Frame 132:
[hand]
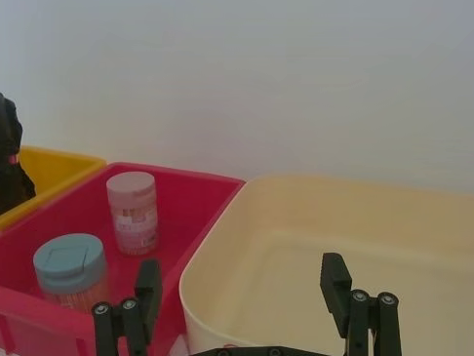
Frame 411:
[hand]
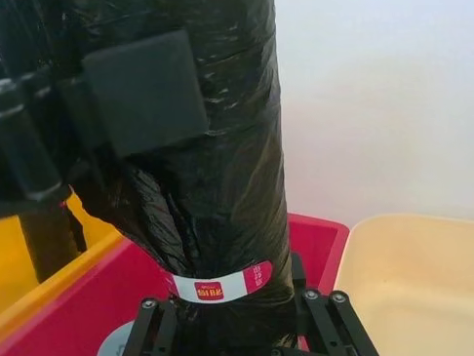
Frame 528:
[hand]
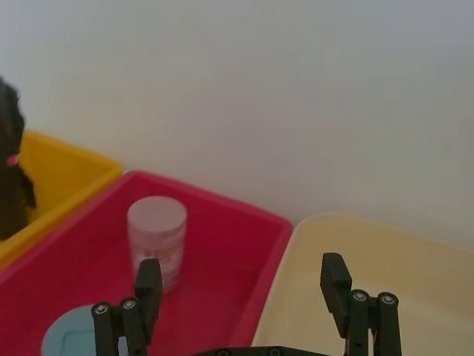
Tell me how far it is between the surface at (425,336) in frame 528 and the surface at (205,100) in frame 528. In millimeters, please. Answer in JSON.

{"estimate_mm": 330}

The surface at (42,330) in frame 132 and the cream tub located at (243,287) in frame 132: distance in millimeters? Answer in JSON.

{"estimate_mm": 183}

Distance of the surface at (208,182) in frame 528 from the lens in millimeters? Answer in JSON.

{"estimate_mm": 498}

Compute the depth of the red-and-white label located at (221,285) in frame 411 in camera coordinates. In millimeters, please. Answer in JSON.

{"estimate_mm": 104}

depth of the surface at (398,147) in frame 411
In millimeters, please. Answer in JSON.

{"estimate_mm": 399}

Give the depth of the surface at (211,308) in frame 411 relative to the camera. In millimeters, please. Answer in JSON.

{"estimate_mm": 109}

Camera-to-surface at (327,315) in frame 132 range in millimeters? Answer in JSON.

{"estimate_mm": 345}

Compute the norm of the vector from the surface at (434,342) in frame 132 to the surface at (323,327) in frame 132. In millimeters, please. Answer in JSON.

{"estimate_mm": 90}

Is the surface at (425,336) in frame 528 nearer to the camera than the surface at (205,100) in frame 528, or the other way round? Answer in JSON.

{"estimate": "surface at (425,336) in frame 528"}

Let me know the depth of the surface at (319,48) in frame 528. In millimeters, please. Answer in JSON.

{"estimate_mm": 381}

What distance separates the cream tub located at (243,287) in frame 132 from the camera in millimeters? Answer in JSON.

{"estimate_mm": 375}

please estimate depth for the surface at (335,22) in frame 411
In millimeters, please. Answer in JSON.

{"estimate_mm": 376}

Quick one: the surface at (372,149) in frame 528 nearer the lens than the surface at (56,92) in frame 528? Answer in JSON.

{"estimate": true}

